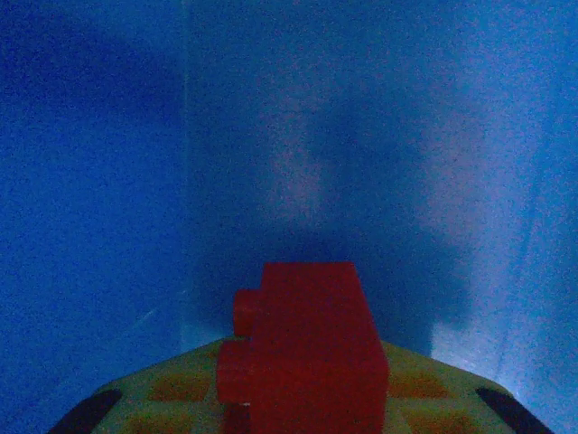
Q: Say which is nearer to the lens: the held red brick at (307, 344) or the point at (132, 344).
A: The closer one is the held red brick at (307, 344).
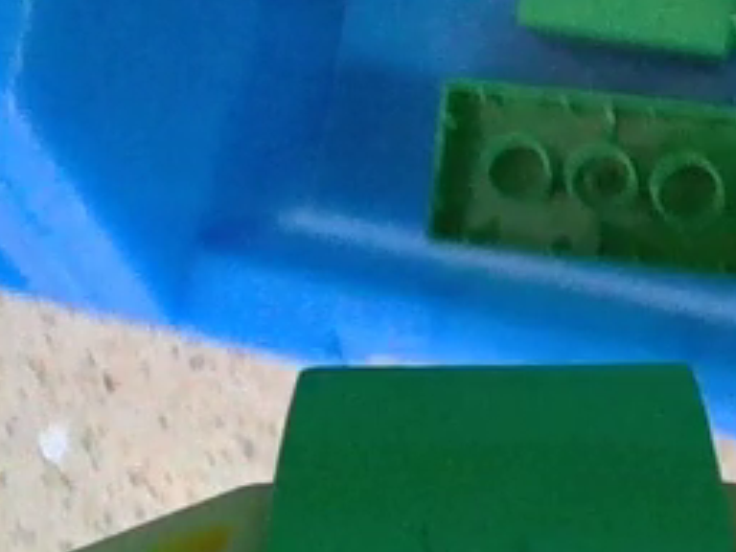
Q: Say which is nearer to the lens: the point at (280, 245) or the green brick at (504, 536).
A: The closer one is the green brick at (504, 536).
